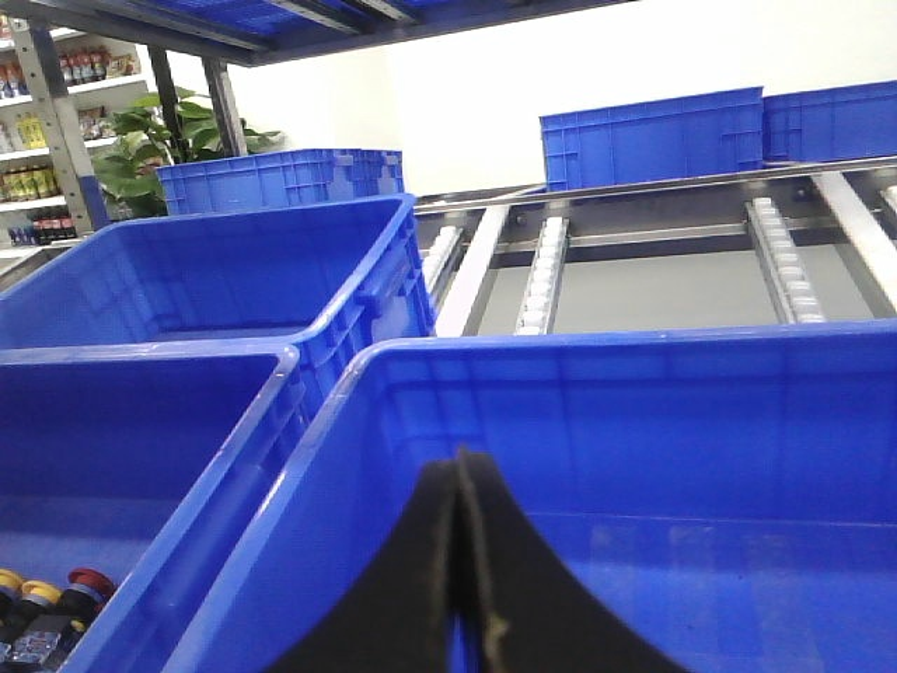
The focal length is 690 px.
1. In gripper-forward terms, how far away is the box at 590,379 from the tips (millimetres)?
About 328 millimetres, forward only.
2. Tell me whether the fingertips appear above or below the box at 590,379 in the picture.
In the picture, the fingertips are below the box at 590,379.
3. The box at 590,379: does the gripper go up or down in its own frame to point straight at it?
Go down.
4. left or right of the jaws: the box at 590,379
It's right for the box at 590,379.
